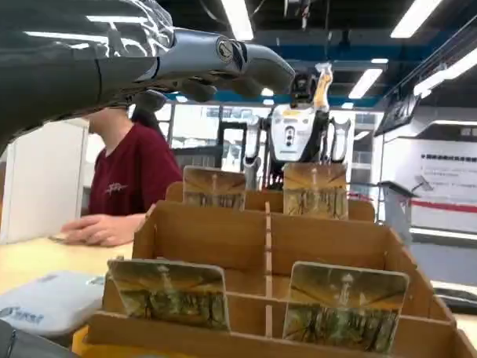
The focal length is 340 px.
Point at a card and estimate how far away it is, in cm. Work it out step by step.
Location: (345, 299)
Edges: (289, 298), (399, 314)
Size in pixels = sqrt((399 - 289)^2 + (314 - 298)^2) = 111 px
Physical size: about 5.4 cm
Distance = focal length * physical size / size in pixels = 340 * 5.4 / 111 = 16.5 cm
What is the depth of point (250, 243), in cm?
28.0
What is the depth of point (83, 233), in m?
0.633
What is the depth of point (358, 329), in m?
0.169
